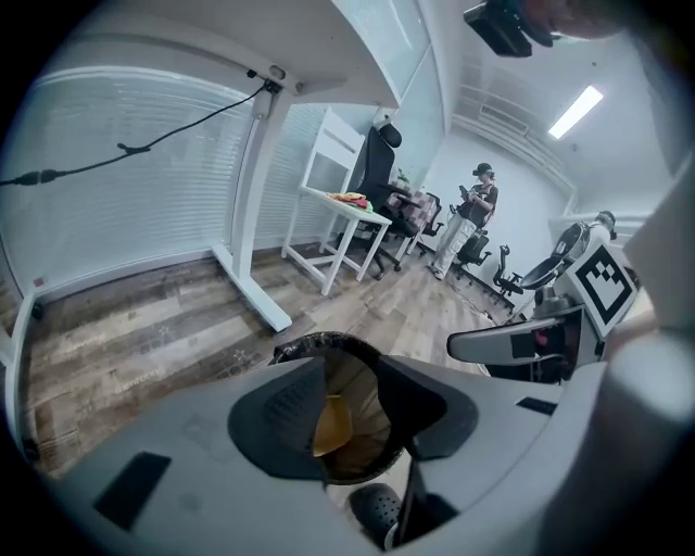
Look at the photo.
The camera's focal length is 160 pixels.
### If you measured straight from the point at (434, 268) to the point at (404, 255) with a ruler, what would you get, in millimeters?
450 millimeters

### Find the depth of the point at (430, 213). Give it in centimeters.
140.2 centimeters

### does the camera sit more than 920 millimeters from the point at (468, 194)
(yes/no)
yes

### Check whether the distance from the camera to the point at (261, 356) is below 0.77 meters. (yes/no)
yes

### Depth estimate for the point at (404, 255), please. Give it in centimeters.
219.2 centimeters

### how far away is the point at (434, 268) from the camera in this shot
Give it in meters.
2.084 meters

